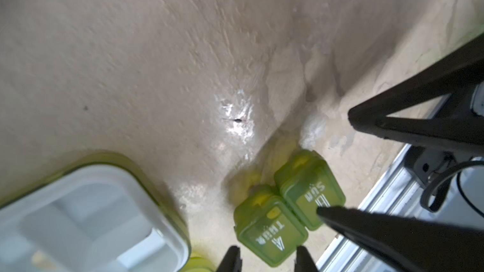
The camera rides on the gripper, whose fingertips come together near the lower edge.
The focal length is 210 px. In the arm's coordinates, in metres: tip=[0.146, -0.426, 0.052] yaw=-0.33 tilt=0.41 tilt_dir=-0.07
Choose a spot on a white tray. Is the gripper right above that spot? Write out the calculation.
White tray: at (81, 246)
Where the gripper would land: (258, 231)
Error right in the image ≈ -0.075 m
Error up in the image ≈ 0.008 m (measured parallel to the ground, though from here the point appears below the landing spot)
Image right, in the arm's axes = (cos(yaw), sin(yaw)) = (cos(-0.33), sin(-0.33)) = (0.946, -0.324)
Image up, in the arm's axes = (-sin(yaw), cos(yaw)) = (0.324, 0.946)
Move = error right × image right + error up × image up = -0.075 × (0.946, -0.324) + 0.008 × (0.324, 0.946) = (-0.068, 0.032) m
Goal = tip + move = (0.146, -0.426) + (-0.068, 0.032) = (0.078, -0.394) m
Distance to move = √((-0.068)² + 0.032²) = 0.075 m
Lined up (within 0.02 m)? 0.075 ≥ 0.02, so no
